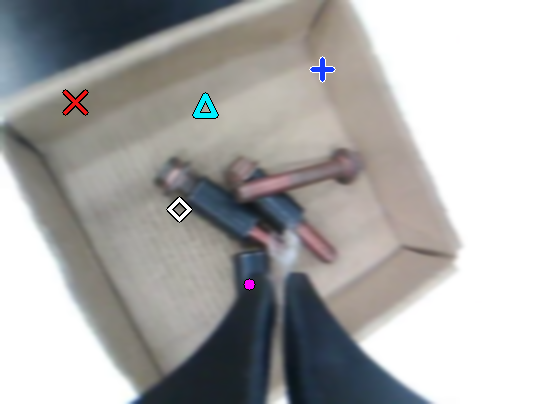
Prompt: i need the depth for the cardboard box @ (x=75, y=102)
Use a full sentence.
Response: The cardboard box @ (x=75, y=102) appears at a camera distance of 6.7 inches.

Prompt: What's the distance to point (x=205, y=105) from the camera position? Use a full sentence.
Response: The z-distance from the camera to point (x=205, y=105) is 8.2 inches.

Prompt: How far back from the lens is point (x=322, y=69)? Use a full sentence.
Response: The camera sees point (x=322, y=69) at a depth of 8.7 inches.

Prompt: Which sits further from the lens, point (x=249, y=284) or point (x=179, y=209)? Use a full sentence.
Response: In terms of distance to the camera, between point (x=179, y=209) and point (x=249, y=284) the larger belongs to point (x=179, y=209).

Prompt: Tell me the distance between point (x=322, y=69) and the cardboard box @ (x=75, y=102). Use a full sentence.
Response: The segment joining point (x=322, y=69) and the cardboard box @ (x=75, y=102) has a length of 4.8 inches.

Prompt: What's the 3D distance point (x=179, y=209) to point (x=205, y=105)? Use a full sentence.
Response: Taking depth into account, point (x=179, y=209) and point (x=205, y=105) are 2.1 inches apart.

